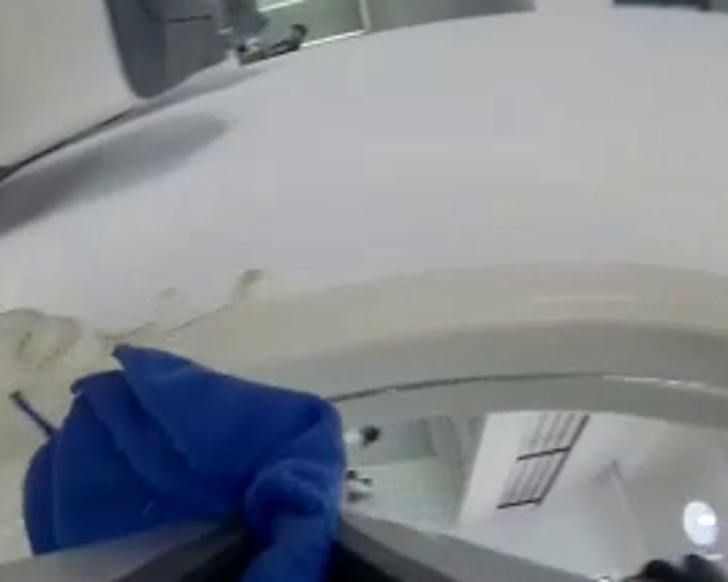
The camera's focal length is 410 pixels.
measured depth of the spot at pixel (x=278, y=352) - 185 mm
far object the cloth located at (x=199, y=463) vs the spot at pixel (x=397, y=403) - the spot at pixel (x=397, y=403)
measured depth of the spot at pixel (x=172, y=537) - 80 mm
deeper object, the spot at pixel (x=343, y=379) vs the spot at pixel (x=150, y=88) - the spot at pixel (x=150, y=88)
farther-by the spot at pixel (x=31, y=77) vs the spot at pixel (x=449, y=319) - 221 mm
